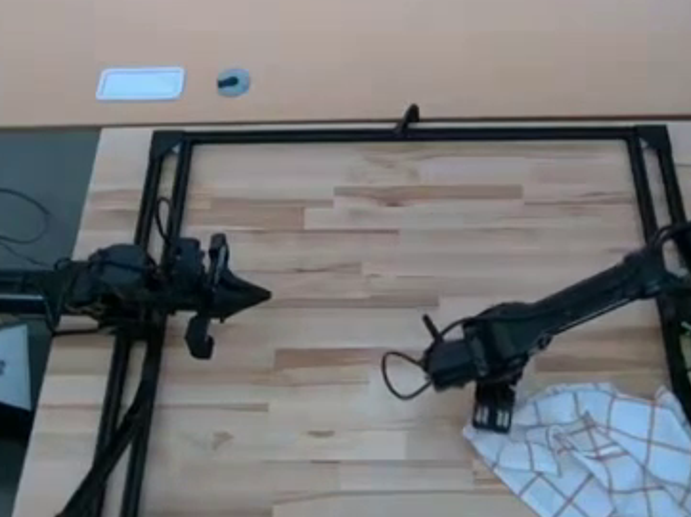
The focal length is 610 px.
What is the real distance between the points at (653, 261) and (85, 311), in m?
0.746
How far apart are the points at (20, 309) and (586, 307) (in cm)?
81.4
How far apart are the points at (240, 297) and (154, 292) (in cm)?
11.7
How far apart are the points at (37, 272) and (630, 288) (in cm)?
79.1
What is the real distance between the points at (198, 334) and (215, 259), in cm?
13.1
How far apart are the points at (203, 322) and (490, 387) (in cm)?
42.0
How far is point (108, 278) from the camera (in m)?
0.777
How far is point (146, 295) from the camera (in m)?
0.849
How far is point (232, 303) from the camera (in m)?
0.881
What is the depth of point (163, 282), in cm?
85.4
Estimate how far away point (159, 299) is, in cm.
85.2
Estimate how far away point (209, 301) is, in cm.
85.0
